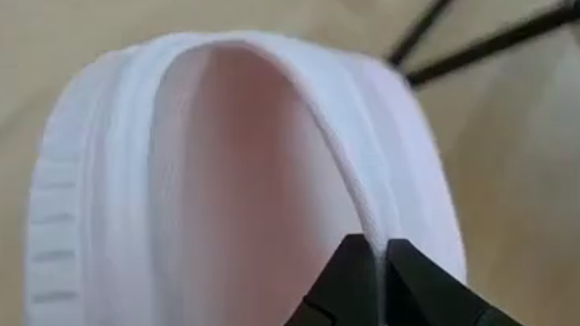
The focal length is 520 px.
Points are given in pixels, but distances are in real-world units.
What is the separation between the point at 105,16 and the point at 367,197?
0.186 metres

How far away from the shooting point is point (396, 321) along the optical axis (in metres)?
0.085

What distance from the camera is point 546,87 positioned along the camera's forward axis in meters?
0.423

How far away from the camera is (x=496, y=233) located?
1.182 ft

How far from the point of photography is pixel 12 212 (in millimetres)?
216

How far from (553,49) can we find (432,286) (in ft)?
1.412

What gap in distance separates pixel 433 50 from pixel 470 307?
0.312m

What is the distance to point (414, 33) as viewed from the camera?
1.151 feet

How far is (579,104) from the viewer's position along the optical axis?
44.5 cm

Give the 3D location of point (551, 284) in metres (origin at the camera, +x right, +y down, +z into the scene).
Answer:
(0.200, 0.093, 0.383)

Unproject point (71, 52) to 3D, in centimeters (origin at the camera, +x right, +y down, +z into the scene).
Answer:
(-9.5, -4.9, 23.7)

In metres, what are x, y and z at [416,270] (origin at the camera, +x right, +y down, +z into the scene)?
(0.021, 0.018, 0.086)

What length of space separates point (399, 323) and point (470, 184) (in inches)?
11.47

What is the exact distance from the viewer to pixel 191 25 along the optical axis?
0.881ft

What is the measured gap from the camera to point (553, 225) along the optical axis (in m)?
0.396

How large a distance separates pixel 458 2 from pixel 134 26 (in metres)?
0.243

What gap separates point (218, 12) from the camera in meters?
0.277

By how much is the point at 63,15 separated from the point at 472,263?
28.0 cm
